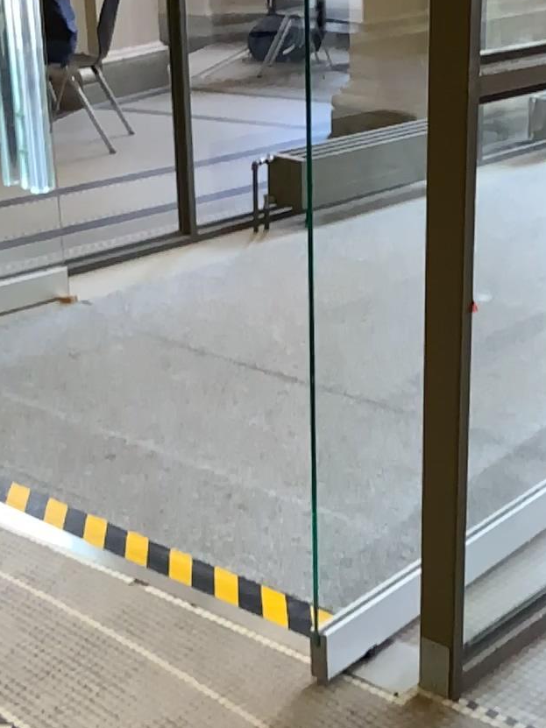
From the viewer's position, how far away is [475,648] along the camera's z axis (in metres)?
2.74

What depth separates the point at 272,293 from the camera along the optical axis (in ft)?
16.1

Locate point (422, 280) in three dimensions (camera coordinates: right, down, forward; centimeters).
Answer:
(26, -14, 238)

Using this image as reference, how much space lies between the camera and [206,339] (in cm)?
452

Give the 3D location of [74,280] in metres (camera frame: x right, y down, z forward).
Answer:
(-0.69, -0.29, 5.00)

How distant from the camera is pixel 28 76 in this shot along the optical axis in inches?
187

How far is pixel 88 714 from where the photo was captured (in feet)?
8.55

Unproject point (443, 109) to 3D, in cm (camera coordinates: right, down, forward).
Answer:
(27, -41, 224)

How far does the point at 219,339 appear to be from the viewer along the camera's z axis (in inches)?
178

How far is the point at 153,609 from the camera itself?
2.97 meters

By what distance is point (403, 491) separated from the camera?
341 centimetres

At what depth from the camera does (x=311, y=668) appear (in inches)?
106
